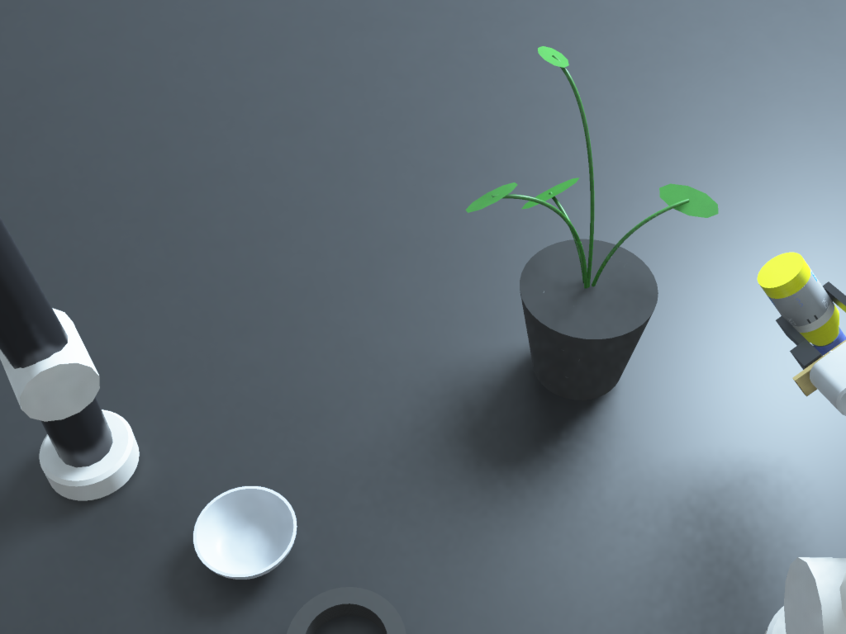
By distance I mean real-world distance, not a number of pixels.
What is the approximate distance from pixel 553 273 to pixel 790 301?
238mm

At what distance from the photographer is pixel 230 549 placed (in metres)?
1.010

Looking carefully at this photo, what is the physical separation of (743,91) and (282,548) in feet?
3.105

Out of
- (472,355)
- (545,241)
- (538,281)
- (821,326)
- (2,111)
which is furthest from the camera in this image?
(2,111)

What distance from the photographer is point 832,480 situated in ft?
3.451

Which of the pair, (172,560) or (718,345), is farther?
(718,345)

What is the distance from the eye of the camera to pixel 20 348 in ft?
2.945

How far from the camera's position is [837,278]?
1238 mm

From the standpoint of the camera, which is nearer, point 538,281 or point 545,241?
point 538,281

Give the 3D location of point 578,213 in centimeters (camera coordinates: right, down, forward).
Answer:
(20.0, -13.3, 132.4)

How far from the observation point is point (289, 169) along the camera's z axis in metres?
1.393

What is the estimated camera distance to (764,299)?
1.219m

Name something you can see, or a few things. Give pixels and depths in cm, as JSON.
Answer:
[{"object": "bowl", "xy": [244, 532], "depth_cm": 102.2}]

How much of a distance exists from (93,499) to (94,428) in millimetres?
85

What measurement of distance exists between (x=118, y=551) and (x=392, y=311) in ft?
1.340

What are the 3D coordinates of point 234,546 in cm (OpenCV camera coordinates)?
(-18.5, 22.5, 101.2)

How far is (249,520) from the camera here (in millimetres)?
1030

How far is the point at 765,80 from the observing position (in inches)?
59.16
